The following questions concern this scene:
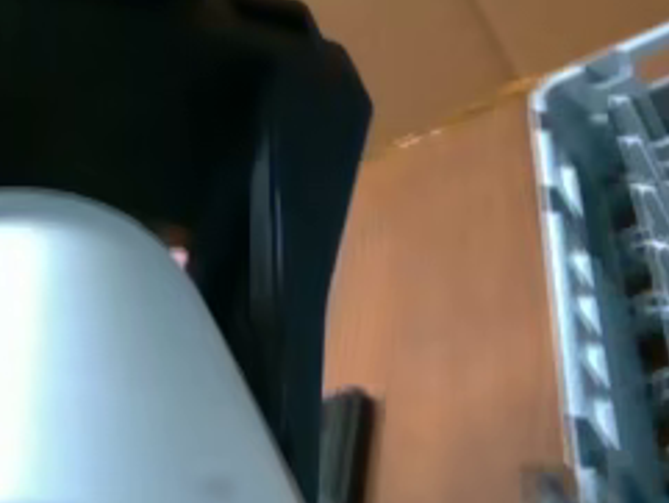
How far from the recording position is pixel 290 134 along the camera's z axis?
14.8cm

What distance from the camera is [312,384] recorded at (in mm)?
132

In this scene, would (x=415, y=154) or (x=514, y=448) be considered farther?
(x=415, y=154)

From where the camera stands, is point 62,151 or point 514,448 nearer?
point 62,151

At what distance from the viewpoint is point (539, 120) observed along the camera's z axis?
634 mm

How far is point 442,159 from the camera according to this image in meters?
0.872

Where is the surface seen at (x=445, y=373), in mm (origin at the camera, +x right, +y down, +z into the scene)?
(79, 86, 647)

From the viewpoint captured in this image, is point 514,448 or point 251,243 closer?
point 251,243

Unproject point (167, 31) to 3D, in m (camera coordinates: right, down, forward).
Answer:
(-0.027, -0.036, 0.145)

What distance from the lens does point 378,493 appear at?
59.8 centimetres

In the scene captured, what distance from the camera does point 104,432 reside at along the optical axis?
0.263 ft

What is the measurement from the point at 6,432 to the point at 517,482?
0.499 m

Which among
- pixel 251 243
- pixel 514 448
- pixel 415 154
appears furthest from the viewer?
pixel 415 154

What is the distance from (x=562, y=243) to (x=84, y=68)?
0.418 m

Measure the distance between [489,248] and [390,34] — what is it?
25.9cm

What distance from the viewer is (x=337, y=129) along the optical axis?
0.154 meters

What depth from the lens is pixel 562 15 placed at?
2.710 feet

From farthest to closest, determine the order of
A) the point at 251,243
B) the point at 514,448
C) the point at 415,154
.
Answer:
the point at 415,154 > the point at 514,448 > the point at 251,243

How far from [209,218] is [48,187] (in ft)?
0.092

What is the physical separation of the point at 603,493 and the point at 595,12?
0.544m

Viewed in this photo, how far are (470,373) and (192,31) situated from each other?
20.26 inches

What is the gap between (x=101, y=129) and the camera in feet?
0.494

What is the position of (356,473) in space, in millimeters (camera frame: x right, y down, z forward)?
(15, 147, 607)
